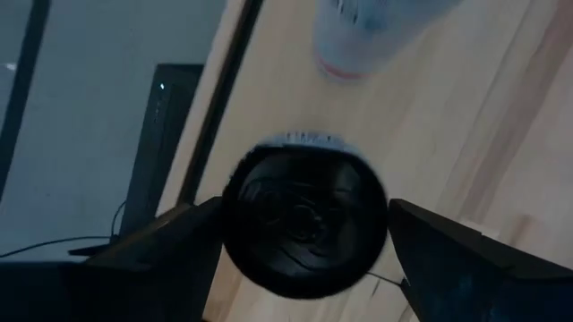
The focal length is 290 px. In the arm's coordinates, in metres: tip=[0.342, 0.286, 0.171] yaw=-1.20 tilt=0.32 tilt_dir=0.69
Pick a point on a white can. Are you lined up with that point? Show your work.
White can: at (364, 28)
Where the gripper would land: (315, 214)
Gap right in the image ≈ 0.019 m
Gap up in the image ≈ 0.071 m
Image right, in the arm's axes = (cos(yaw), sin(yaw)) = (cos(-1.20), sin(-1.20)) = (0.362, -0.932)
Image up, in the arm's axes = (-sin(yaw), cos(yaw)) = (0.932, 0.362)
Move = gap right * image right + gap up * image up = 0.019 * (0.362, -0.932) + 0.071 * (0.932, 0.362) = (0.073, 0.008) m
Goal = tip + move = (0.342, 0.286) + (0.073, 0.008) = (0.415, 0.294) m
Distance to move = sqrt(0.073^2 + 0.008^2) = 0.073 m
Lined up (within 0.02 m)? 0.073 >= 0.02, so no
